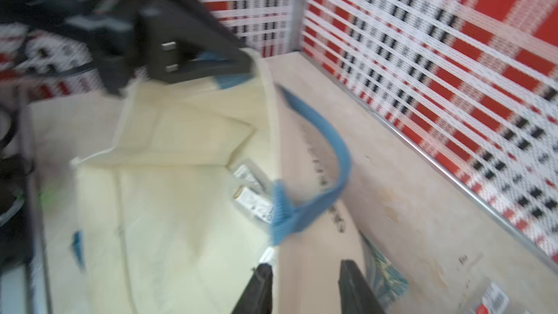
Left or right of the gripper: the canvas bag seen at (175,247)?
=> Left, no doubt.
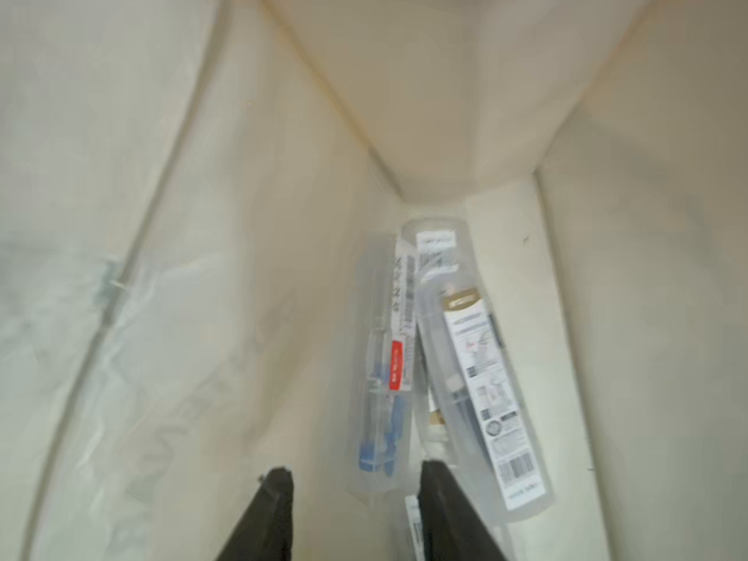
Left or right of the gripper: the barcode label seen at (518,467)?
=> Right, no doubt.
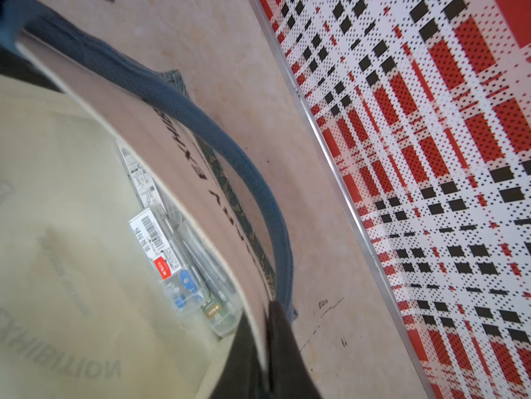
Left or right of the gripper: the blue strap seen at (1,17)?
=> Left, no doubt.
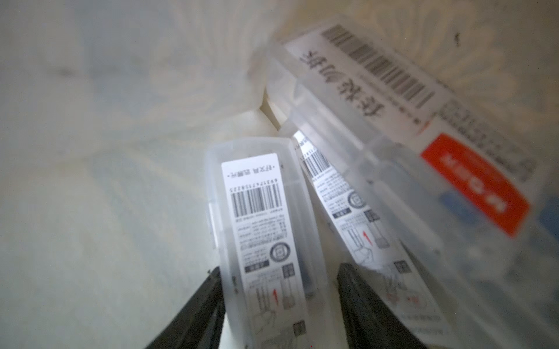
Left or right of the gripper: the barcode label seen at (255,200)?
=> Left, no doubt.
